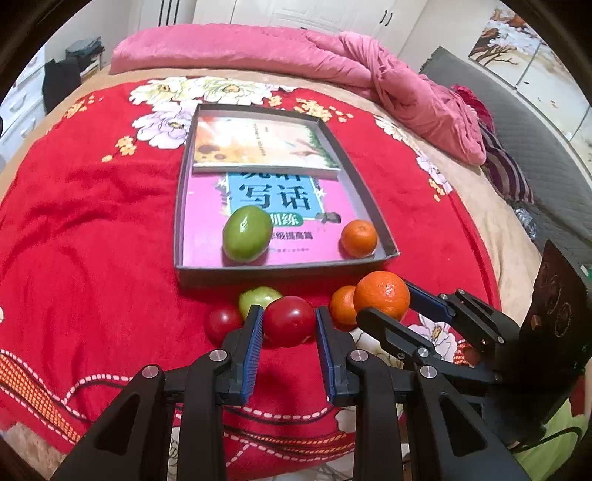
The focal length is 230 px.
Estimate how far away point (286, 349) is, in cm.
18.8
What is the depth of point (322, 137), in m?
0.363
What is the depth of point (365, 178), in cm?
34.1
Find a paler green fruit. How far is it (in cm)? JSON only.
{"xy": [247, 231], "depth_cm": 18.6}
